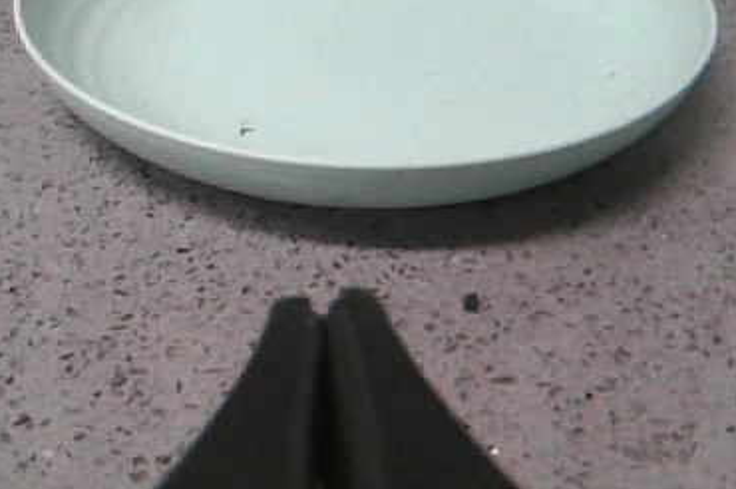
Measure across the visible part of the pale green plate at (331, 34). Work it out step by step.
True span ≈ 18.4 cm
Edges: (22, 35), (715, 35)
Apparent span = 715 − 22 = 693 px
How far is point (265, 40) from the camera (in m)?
0.303
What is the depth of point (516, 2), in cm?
32.7
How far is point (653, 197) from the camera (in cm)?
24.3
